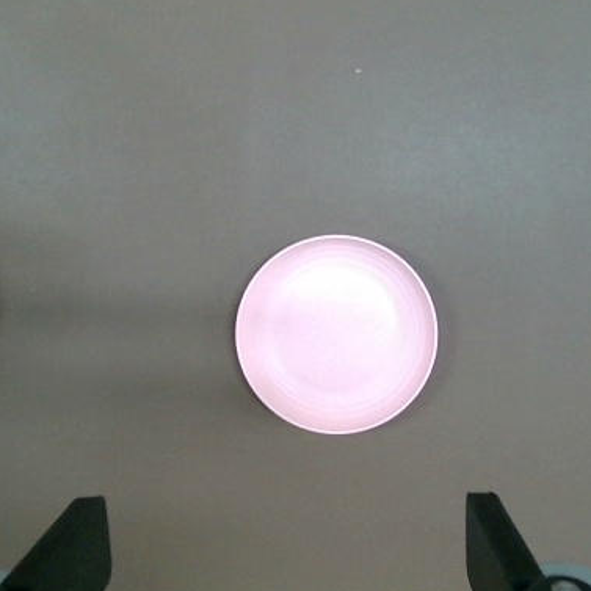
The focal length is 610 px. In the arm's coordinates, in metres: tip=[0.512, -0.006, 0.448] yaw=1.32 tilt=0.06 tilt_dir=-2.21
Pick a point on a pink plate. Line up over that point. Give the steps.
Pink plate: at (336, 315)
Going straight down, the gripper lands at: (338, 305)
Offset right in the picture ≈ -0.001 m
Offset up in the picture ≈ -0.011 m
Picture right, in the arm's axes = (cos(yaw), sin(yaw)) = (cos(1.32), sin(1.32)) = (0.248, 0.969)
Picture up, in the arm's axes = (-sin(yaw), cos(yaw)) = (-0.969, 0.248)
Move = offset right × picture right + offset up × picture up = -0.001 × (0.248, 0.969) + (-0.011) × (-0.969, 0.248) = (0.010, -0.004) m
Target = tip + move = (0.512, -0.006) + (0.010, -0.004) = (0.522, -0.010) m
Length of the move = √(0.010² + (-0.004)²) = 0.011 m
Lined up before moving (within 0.02 m)? 0.011 < 0.02, so yes
